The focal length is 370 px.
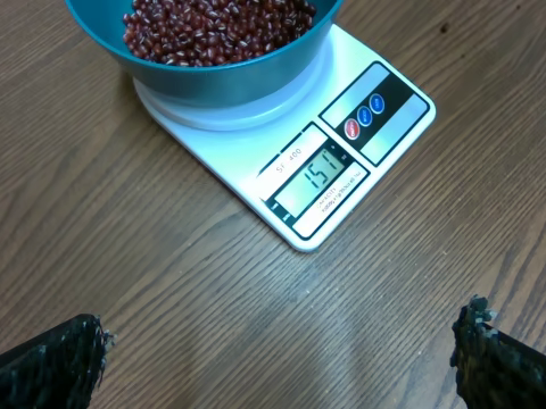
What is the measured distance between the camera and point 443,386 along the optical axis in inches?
8.81

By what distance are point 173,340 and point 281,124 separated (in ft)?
0.530

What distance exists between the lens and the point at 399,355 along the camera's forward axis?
23.1cm

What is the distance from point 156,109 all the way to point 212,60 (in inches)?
2.29

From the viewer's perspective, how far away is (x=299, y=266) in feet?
0.824

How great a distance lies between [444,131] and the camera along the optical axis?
280 millimetres

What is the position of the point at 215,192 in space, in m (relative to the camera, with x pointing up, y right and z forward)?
(0.009, -0.042, 0.271)

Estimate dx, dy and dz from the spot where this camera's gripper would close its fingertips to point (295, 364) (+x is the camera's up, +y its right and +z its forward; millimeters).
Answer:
(-67, 12, 136)

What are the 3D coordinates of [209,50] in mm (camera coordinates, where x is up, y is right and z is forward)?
(97, -40, 235)

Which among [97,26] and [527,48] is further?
[527,48]

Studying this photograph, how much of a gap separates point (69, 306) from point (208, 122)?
0.154 meters

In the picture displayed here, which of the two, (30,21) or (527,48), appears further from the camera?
(30,21)

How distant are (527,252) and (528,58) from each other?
168mm

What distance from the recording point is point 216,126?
9.88 inches

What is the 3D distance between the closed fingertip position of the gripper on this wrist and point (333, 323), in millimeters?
154

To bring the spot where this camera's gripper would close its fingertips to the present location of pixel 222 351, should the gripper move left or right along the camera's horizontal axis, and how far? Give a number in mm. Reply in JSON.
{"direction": "left", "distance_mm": 34}

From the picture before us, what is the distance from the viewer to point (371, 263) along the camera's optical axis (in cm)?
25.0

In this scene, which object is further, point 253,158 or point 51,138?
point 51,138

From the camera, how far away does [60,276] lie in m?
0.255

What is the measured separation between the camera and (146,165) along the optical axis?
0.919ft

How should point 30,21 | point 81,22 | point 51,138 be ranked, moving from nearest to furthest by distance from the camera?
point 81,22
point 51,138
point 30,21

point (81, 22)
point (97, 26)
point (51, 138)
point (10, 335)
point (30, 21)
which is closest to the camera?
point (81, 22)

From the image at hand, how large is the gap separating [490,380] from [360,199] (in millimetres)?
178

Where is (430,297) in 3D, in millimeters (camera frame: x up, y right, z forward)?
(-62, 105, 241)

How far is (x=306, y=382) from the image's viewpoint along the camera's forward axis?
0.228 m

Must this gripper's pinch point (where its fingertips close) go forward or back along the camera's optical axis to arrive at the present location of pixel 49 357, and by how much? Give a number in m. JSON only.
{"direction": "back", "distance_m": 0.019}

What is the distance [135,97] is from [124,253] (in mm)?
128
